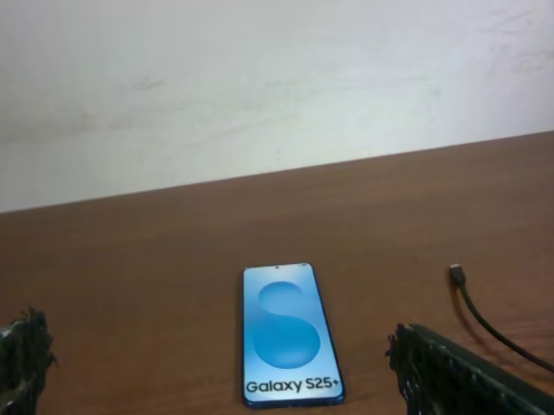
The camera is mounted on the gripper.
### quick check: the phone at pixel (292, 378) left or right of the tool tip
right

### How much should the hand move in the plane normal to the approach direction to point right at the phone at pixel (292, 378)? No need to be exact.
5 cm right, 17 cm down

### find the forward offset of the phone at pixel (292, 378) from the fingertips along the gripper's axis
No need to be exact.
13 cm

